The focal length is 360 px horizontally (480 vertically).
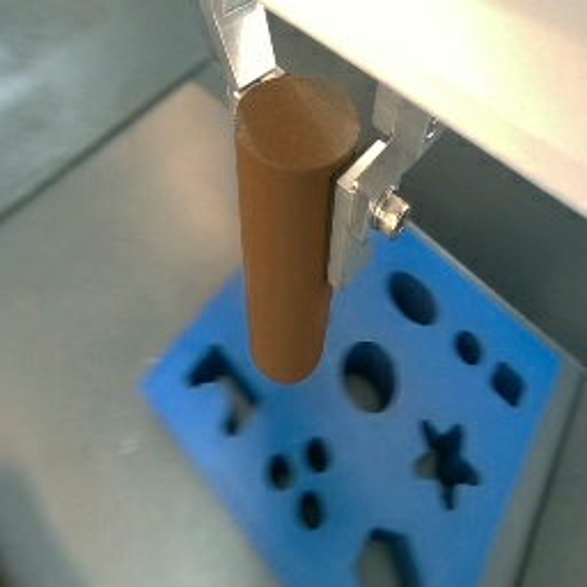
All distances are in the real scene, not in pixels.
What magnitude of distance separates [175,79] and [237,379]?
1.103 ft

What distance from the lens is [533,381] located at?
270 mm

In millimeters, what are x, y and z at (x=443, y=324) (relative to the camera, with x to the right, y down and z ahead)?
(126, 19, 287)

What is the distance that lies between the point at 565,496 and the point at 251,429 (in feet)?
0.816

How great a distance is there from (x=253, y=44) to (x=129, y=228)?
290 millimetres

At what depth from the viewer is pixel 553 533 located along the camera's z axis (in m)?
0.267

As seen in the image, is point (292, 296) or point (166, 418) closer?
point (292, 296)

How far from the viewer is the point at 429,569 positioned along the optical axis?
8.61 inches

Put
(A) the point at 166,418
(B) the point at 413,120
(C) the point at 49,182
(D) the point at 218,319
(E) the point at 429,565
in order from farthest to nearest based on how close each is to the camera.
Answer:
(C) the point at 49,182 > (D) the point at 218,319 > (A) the point at 166,418 > (E) the point at 429,565 > (B) the point at 413,120

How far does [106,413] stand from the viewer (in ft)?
0.982

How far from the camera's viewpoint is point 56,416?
29.7 centimetres

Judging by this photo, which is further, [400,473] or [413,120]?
[400,473]

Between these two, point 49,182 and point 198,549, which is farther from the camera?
point 49,182

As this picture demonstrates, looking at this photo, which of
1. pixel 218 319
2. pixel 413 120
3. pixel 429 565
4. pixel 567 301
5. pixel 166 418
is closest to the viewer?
pixel 413 120

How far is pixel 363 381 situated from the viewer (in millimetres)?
308

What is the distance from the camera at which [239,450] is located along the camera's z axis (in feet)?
0.797

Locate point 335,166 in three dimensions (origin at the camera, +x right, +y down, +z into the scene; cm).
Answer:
(1.4, -2.8, 10.5)

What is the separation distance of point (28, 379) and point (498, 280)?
1.452 ft

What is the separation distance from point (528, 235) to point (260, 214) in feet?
1.000

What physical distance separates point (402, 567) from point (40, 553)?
25.9cm

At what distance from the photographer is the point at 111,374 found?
313 millimetres

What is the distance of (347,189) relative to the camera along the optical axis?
0.340 feet

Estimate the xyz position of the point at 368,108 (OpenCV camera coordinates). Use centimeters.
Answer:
(8.6, -14.7, 37.8)
